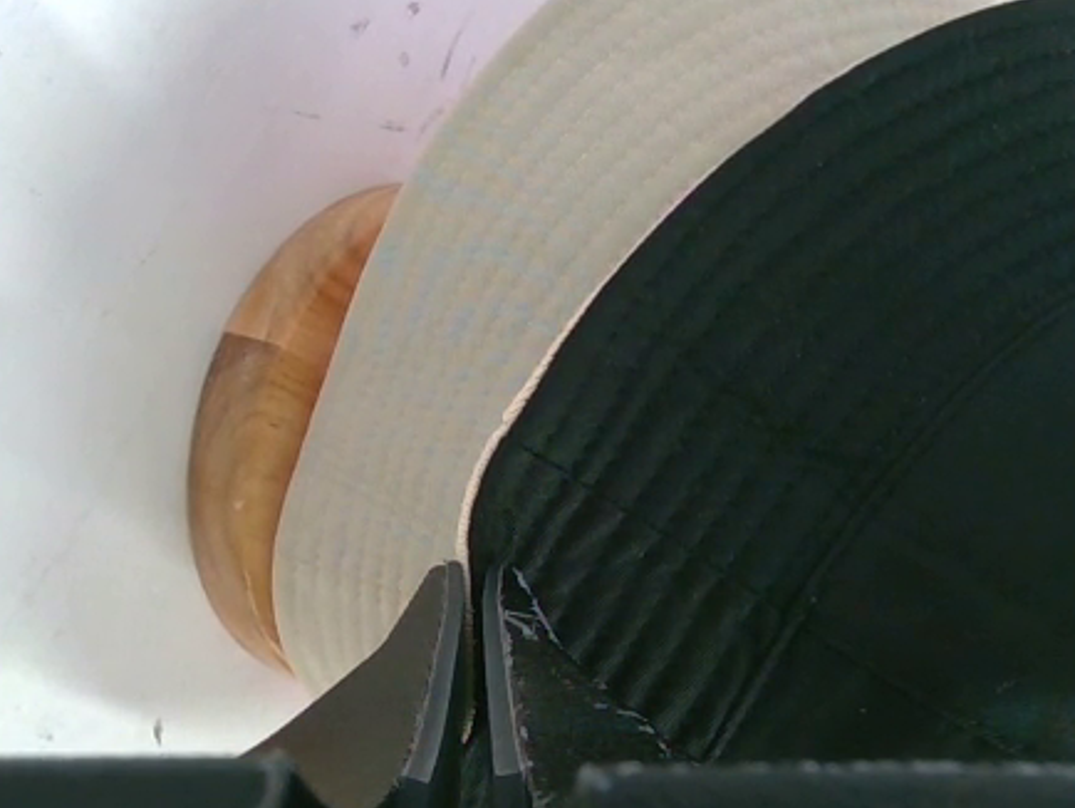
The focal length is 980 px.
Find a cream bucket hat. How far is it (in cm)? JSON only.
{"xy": [504, 288], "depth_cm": 15.7}
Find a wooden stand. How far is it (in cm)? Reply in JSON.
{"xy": [268, 462], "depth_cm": 22.7}
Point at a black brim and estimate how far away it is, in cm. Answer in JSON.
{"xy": [476, 610], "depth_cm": 12.7}
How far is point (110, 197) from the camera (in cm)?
20.4
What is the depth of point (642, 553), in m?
0.15
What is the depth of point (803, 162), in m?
0.15
